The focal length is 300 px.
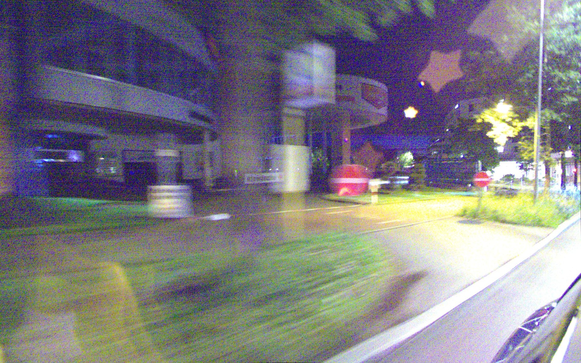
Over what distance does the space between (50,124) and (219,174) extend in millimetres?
22358

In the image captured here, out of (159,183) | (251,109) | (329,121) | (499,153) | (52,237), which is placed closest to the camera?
(251,109)

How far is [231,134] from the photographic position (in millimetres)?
45103

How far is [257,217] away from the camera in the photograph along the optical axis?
8946 mm

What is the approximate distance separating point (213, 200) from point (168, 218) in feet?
23.3

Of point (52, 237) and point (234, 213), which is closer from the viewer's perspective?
point (52, 237)

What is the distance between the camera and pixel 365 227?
7.99 m

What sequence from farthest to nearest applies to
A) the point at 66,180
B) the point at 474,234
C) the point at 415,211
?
the point at 66,180
the point at 415,211
the point at 474,234

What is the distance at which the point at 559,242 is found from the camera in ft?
23.9

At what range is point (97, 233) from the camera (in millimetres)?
6124

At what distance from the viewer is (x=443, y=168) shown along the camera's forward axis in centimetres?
3063

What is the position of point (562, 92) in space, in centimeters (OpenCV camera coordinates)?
(1405, -421, 1531)

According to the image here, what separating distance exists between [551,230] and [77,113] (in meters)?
26.0

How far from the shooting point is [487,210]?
11.0 m

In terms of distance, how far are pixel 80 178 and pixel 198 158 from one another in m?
13.7

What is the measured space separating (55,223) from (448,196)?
20229 millimetres

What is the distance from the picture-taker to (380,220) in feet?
29.7

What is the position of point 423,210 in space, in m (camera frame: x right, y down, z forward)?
(5.37, 1.25, 11.79)

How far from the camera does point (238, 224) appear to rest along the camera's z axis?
7799mm

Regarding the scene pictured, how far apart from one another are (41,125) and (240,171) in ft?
89.7

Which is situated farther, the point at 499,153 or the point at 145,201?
the point at 499,153

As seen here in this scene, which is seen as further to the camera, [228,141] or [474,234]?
[228,141]

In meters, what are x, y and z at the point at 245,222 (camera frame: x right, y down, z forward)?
(-1.11, 1.15, 8.04)
